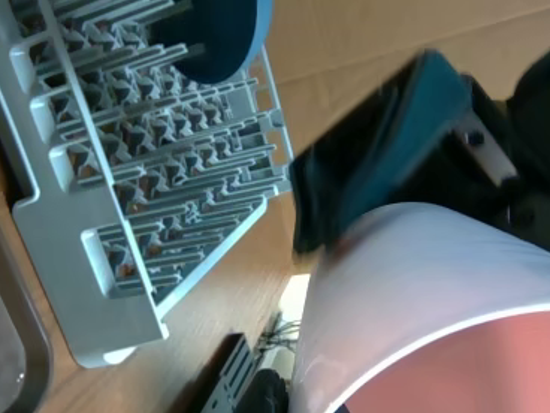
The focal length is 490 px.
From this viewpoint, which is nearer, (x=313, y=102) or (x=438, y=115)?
(x=438, y=115)

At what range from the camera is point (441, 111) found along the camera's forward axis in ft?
0.454

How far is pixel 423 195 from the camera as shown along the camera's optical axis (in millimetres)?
186

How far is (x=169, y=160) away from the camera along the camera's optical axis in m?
0.627

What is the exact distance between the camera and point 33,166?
0.394 m

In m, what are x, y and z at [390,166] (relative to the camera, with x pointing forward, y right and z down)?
(0.123, 0.029, -0.010)

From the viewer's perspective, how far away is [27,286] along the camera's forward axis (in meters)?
0.414

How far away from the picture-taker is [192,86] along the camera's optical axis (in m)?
0.715

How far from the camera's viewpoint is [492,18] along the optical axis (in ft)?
2.604

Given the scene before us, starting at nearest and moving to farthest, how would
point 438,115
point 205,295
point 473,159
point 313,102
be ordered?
point 438,115
point 473,159
point 205,295
point 313,102

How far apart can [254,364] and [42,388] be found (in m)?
0.408

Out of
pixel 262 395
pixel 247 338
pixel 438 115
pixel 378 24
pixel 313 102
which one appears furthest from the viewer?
pixel 313 102

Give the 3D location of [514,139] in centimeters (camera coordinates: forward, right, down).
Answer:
(16.9, 8.4, -2.3)

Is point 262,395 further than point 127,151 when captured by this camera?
No

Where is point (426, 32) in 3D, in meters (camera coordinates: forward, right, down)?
(0.832, 0.260, -0.297)

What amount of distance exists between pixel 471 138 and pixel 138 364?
0.462 metres

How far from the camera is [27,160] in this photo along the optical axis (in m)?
0.394

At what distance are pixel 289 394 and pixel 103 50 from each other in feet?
1.798

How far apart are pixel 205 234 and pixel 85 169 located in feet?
0.894

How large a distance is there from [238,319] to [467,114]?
65.1 centimetres

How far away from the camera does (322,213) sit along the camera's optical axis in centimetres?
12.6

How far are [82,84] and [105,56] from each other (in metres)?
0.042
